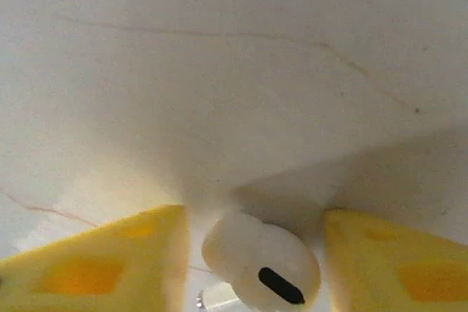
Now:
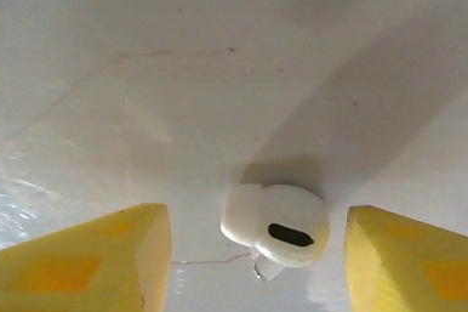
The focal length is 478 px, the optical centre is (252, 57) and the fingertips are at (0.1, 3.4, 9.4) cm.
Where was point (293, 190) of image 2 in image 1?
[290, 237]
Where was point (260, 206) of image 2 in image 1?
[256, 244]
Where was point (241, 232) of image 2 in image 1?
[230, 268]
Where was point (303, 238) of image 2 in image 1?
[295, 295]
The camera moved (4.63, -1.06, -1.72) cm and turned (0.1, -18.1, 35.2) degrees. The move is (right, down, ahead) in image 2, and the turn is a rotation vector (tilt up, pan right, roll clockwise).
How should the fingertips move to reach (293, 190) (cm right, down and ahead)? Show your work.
Same point in image 1: (290, 237)
Lens distortion: small
Without the rotation = (290, 237) rotated by (-0.1, 18.1, -35.2) degrees = (555, 149)
Parallax in x = 555 - 293 = 262 px
Pixels from centre = 555 - 252 = 303 px
Depth = (focal length * move right - pixels from centre * move ahead) / parallax = (478 * 4.63 - 303 * (-1.72)) / 262 = (2213.14 - (-521.16)) / 262 = 2734.3 / 262 = 10.4 cm
Right of the camera = (x - centre x) * depth / focal length = (293 - 252) * 10.4 / 478 = 0.9 cm
Down from the camera = (y - centre y) * depth / focal length = (190 - 57) * 10.4 / 478 = 2.9 cm
Offset = (right, down, depth) - fingertips = (0.9, 2.9, 10.4) - (0.1, 3.4, 9.4) = (0.8, -0.5, 1.0) cm
Between the fingers? maybe
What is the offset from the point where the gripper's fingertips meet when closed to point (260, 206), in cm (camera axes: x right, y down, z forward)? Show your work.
Same point in image 1: (256, 244)
Lens distortion: small
Without the rotation = (256, 244) rotated by (-0.1, 18.1, -35.2) degrees = (524, 174)
Parallax in x = 524 - 260 = 264 px
Pixels from centre = 524 - 252 = 272 px
Depth = (focal length * move right - pixels from centre * move ahead) / parallax = (478 * 4.63 - 272 * (-1.72)) / 264 = (2213.14 - (-467.84)) / 264 = 2680.98 / 264 = 10.2 cm
Right of the camera = (x - centre x) * depth / focal length = (260 - 252) * 10.2 / 478 = 0.2 cm
Down from the camera = (y - centre y) * depth / focal length = (206 - 57) * 10.2 / 478 = 3.2 cm
Offset = (right, down, depth) - fingertips = (0.2, 3.2, 10.2) - (0.1, 3.4, 9.4) = (0.1, -0.2, 0.8) cm
Between the fingers? maybe
